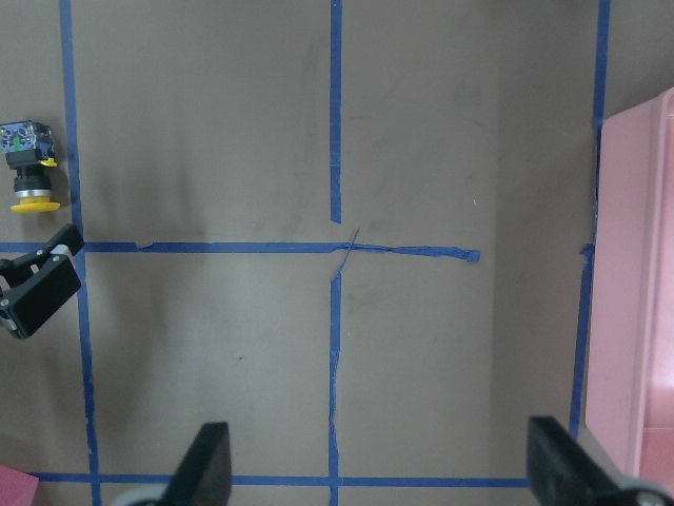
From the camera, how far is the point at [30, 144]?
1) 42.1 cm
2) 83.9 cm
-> 1
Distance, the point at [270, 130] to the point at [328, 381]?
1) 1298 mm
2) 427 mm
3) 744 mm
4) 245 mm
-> 4
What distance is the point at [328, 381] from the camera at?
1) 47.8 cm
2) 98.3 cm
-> 1
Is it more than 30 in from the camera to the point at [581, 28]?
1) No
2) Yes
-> 1
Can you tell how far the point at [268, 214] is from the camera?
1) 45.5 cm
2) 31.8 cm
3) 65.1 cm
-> 1
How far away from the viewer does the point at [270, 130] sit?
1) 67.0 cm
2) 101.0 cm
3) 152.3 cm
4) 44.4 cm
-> 4
